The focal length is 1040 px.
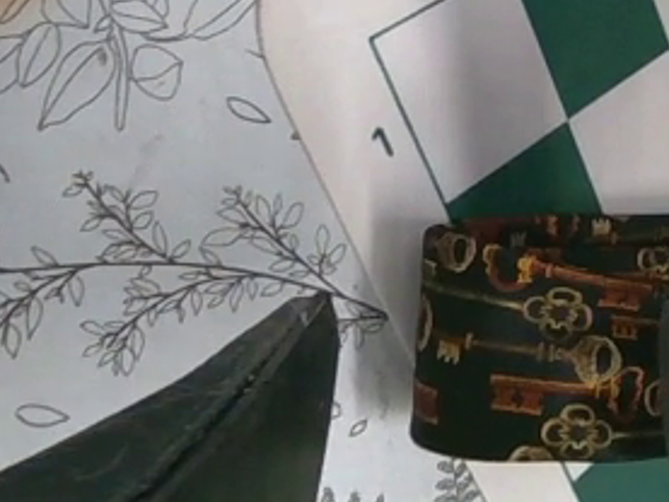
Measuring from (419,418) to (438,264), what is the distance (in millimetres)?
29

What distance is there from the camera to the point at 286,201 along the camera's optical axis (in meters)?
0.198

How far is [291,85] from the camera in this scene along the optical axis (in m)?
0.195

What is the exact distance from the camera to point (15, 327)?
0.587ft

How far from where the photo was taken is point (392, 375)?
21.3 cm

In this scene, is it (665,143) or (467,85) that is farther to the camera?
(665,143)

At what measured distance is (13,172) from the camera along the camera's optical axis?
17.6 cm

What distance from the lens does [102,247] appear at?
0.603 feet

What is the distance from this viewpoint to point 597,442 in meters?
0.188

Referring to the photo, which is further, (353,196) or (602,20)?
(602,20)

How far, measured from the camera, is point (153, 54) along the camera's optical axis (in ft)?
0.605

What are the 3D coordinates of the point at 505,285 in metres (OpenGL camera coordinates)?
(0.031, -0.006, -0.185)

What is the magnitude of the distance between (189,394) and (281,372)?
14mm

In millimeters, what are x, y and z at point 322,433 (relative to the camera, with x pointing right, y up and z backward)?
(-1, -25, -148)

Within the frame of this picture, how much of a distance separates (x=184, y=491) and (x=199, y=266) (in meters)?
0.106

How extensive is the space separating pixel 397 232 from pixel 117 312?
0.056 m

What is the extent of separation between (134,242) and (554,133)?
0.094m

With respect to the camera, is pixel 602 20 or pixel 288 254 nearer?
pixel 288 254

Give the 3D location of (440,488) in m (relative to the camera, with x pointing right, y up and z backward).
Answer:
(0.023, -0.050, -0.221)

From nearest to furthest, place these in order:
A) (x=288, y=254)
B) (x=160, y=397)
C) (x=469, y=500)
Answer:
(x=160, y=397) → (x=288, y=254) → (x=469, y=500)

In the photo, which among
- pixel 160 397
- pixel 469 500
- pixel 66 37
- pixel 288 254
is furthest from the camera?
pixel 469 500

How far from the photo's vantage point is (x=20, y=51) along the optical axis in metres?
0.175

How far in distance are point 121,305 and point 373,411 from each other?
0.055 metres
